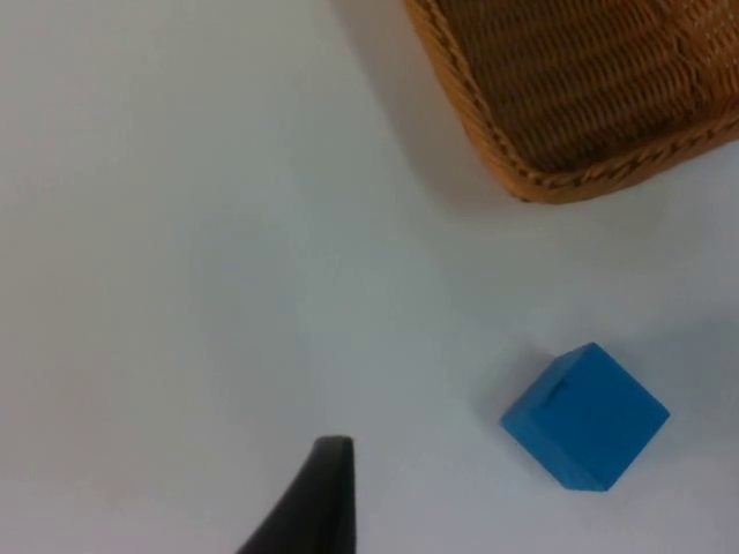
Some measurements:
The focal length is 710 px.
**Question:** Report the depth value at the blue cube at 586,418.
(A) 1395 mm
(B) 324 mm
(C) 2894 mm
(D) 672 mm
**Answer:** (B) 324 mm

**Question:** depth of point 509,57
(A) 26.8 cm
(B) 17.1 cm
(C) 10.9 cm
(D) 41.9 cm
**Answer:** (D) 41.9 cm

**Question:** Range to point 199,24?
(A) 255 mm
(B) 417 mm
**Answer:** (B) 417 mm

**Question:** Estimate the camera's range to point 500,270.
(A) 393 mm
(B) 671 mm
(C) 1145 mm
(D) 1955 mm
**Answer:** (A) 393 mm

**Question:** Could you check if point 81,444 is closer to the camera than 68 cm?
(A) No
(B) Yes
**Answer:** (B) Yes

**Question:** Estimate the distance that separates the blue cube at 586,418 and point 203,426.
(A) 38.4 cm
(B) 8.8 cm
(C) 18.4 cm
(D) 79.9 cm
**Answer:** (C) 18.4 cm

